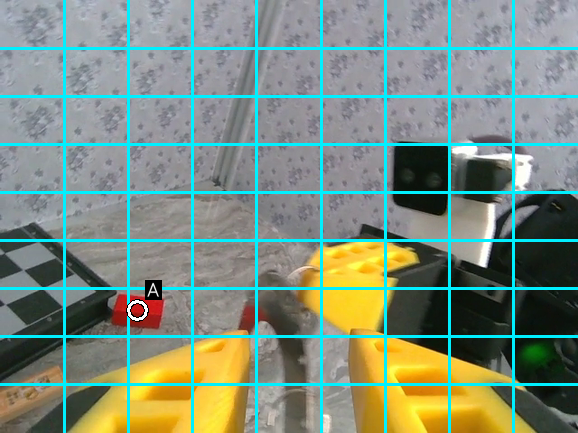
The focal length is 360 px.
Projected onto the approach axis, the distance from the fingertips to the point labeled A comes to 291 mm.
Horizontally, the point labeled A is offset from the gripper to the left.
